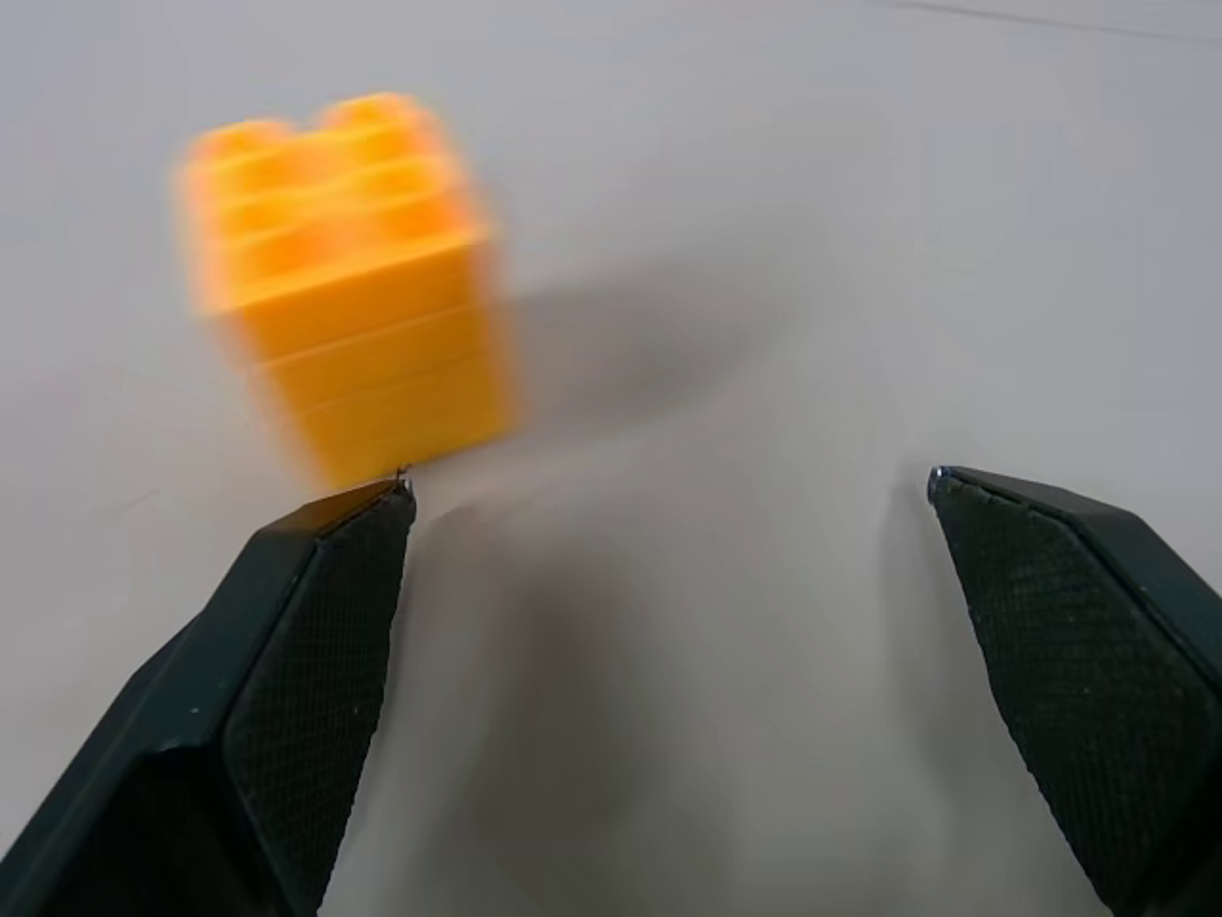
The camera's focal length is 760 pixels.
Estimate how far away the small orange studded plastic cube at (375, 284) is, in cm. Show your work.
Physical span ≈ 3.1 cm
Edge pixels: (222, 323), (489, 256)
Apparent span = √((489 - 222)² + (323 - 256)²) = 275 px
Depth = focal length · physical span / apparent span = 760 · 3.1 / 275 = 8.6 cm
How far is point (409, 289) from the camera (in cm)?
8.9
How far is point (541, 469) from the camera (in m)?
0.117
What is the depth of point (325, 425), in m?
0.099
